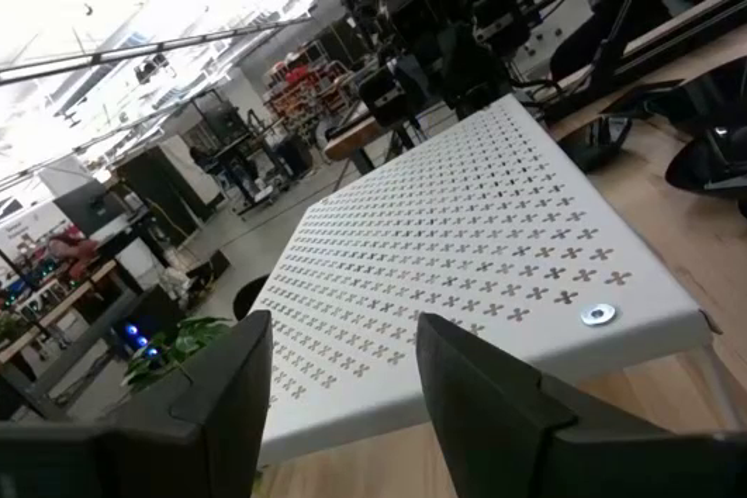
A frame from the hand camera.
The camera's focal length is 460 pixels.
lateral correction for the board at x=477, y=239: Right
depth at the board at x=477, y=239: 24.5 cm
